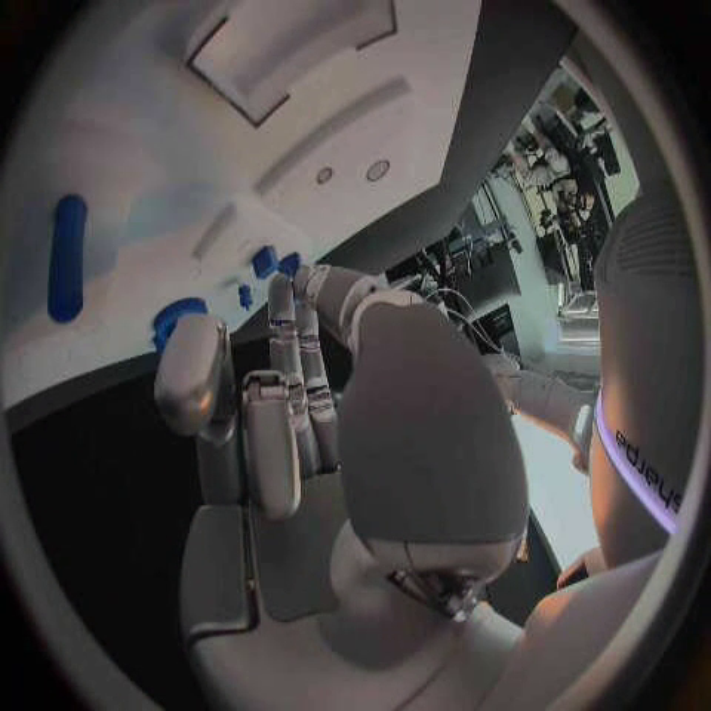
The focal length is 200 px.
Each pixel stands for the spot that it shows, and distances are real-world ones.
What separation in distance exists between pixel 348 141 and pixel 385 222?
0.634ft

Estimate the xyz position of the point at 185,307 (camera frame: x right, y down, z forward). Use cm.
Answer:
(-16.6, -3.8, 15.8)

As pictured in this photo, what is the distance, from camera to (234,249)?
0.144 metres

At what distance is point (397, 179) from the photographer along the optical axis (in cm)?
17.3

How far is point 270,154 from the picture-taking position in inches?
3.47

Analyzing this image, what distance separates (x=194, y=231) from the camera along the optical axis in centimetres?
10.1

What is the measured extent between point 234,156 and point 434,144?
6.77 inches

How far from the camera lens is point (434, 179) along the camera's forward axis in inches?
8.12

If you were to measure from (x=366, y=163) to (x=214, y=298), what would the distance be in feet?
0.637

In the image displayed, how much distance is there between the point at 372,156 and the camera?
0.124 meters

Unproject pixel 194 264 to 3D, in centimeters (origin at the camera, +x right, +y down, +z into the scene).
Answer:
(-12.9, -5.9, 12.8)

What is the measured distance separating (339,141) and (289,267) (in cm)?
12.5

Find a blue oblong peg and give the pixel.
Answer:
(65, 256)

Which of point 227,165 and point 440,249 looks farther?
point 440,249

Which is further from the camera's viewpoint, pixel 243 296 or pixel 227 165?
pixel 243 296

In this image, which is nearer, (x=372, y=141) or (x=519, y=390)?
(x=372, y=141)

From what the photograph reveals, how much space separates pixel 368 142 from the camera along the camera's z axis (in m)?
0.109

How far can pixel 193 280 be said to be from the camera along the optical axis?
144mm
